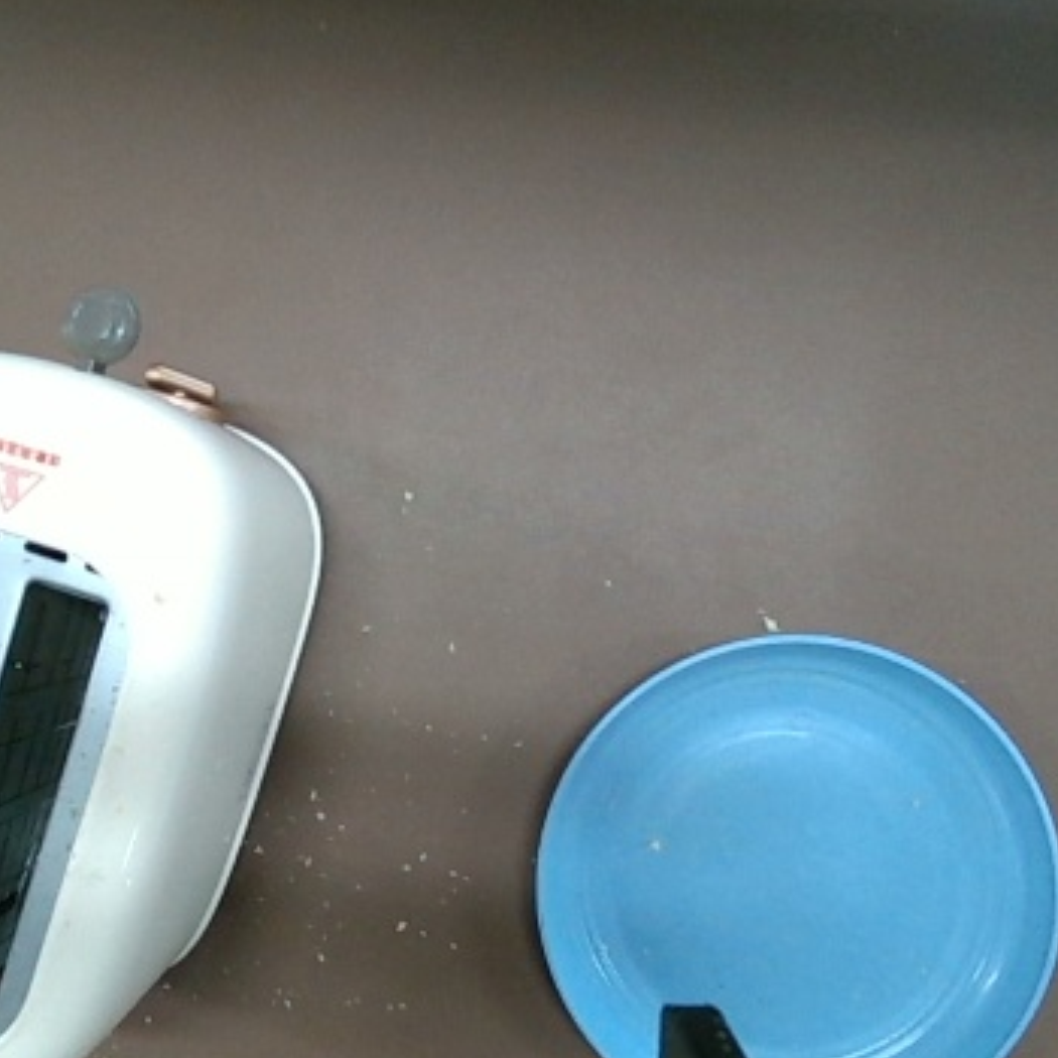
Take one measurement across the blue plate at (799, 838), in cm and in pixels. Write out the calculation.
True span ≈ 19.9 cm
Edges: (550, 806), (1054, 958)
Apparent span = √((1054 − 550)² + (958 − 806)²) = 526 px
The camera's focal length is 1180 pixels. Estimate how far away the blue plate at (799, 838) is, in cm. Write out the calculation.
Distance from the camera = focal length × true span / apparent span = 1180 × 19.9 / 526 = 44.6 cm
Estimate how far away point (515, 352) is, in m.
0.48
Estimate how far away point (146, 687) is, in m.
0.33
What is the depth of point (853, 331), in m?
0.47
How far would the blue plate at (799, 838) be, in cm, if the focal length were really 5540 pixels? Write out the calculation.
Distance from the camera = focal length × true span / apparent span = 5540 × 19.9 / 526 = 209.6 cm
